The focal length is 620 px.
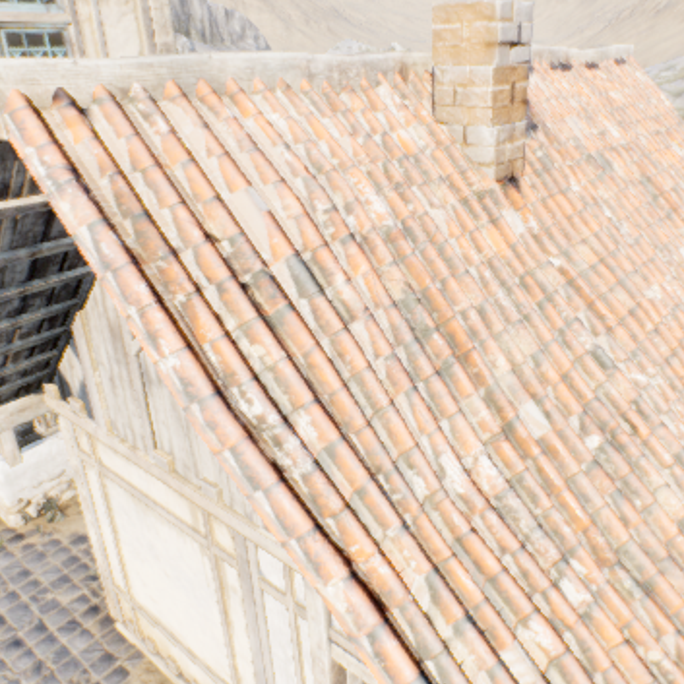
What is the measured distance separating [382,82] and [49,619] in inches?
282

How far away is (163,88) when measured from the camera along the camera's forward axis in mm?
3193

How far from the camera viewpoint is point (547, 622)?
2757mm

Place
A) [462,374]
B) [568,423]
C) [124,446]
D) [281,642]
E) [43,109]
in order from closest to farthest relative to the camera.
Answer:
[43,109] < [462,374] < [568,423] < [281,642] < [124,446]

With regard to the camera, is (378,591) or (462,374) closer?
(378,591)

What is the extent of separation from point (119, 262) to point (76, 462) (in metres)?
4.76

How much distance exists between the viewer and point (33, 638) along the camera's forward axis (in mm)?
7612

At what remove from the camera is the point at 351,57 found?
4.09m

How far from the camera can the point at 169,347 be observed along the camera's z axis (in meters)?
2.53

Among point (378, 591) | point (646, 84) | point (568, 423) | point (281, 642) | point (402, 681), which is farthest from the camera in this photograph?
point (646, 84)

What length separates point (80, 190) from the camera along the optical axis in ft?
8.70

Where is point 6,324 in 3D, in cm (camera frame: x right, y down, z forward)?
(-231, -14, 460)

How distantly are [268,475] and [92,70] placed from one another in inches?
80.1

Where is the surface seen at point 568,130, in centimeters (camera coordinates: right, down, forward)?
(212, -198, 548)

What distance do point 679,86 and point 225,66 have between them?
76.0 feet

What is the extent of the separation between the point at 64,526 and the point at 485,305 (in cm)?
781

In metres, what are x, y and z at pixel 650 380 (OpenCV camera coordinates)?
(2.20, 0.27, 4.22)

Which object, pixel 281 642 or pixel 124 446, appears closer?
pixel 281 642

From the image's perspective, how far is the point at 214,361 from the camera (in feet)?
8.71

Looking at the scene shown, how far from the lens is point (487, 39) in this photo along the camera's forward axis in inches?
157

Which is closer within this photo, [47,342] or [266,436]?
[266,436]

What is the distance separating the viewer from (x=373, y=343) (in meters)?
3.08

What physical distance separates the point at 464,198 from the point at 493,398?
1.51 meters
